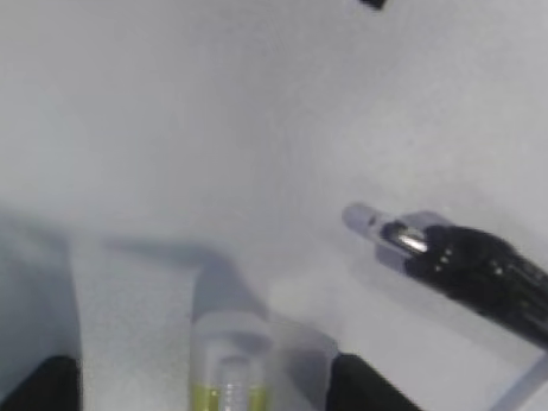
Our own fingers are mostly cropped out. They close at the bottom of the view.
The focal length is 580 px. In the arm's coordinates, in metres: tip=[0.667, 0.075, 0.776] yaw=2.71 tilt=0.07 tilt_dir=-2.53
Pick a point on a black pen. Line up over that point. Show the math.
Black pen: pixel (470, 264)
Spot straight below the gripper: (201, 398)
Gap right in the picture ≈ 0.048 m
Gap up in the picture ≈ 0.031 m
Picture right, in the arm's axes = (cos(yaw), sin(yaw)) = (cos(2.71), sin(2.71)) = (-0.908, 0.418)
Picture up, in the arm's axes = (-sin(yaw), cos(yaw)) = (-0.418, -0.908)
Move = gap right × picture right + gap up × picture up = 0.048 × (-0.908, 0.418) + 0.031 × (-0.418, -0.908) = (-0.057, -0.008) m
Target = tip + move = (0.667, 0.075) + (-0.057, -0.008) = (0.610, 0.067) m
Distance to move = √((-0.057)² + (-0.008)²) = 0.058 m
Already lined up (within 0.02 m)? 0.058 ≥ 0.02, so no
